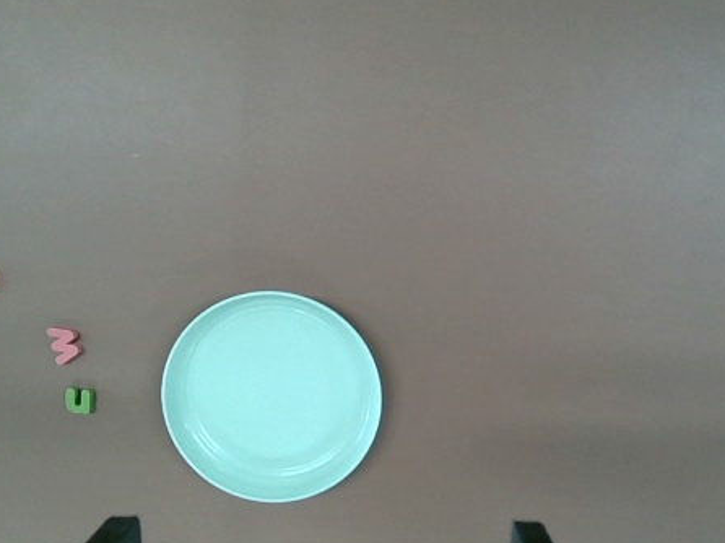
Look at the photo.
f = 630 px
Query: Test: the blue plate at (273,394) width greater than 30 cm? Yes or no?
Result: No.
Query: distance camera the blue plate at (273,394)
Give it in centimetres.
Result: 58.7
